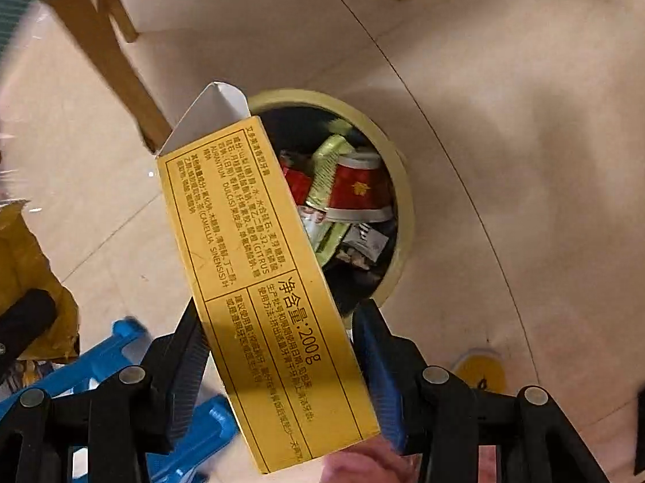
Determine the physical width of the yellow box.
About 4.1 cm.
